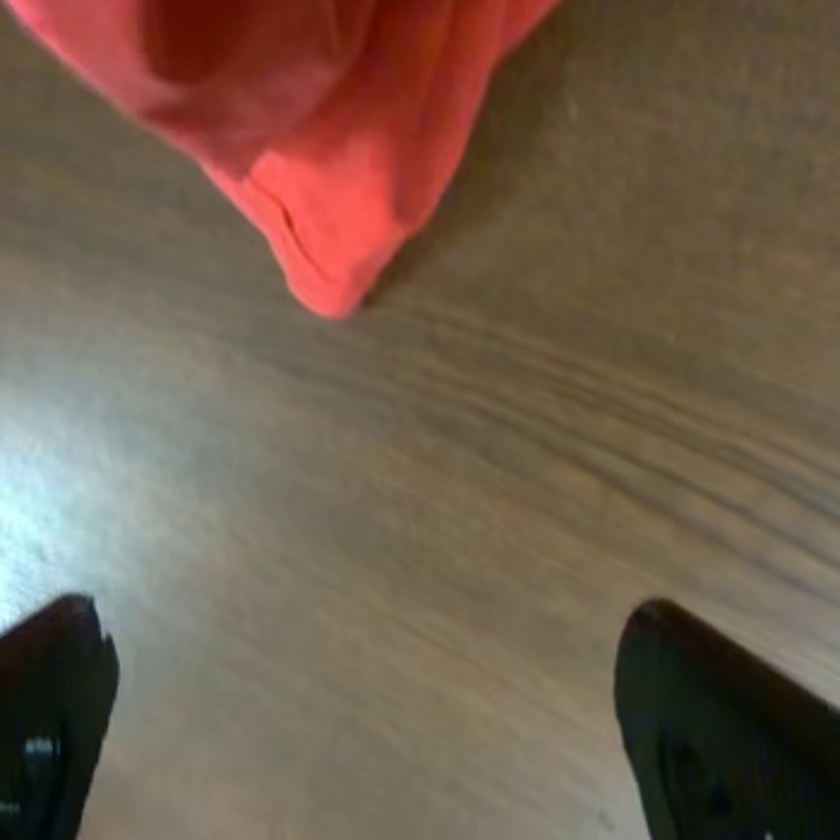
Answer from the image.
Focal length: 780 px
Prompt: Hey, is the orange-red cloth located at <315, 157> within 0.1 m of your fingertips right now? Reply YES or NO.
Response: NO

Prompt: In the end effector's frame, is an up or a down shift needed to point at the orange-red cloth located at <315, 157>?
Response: up

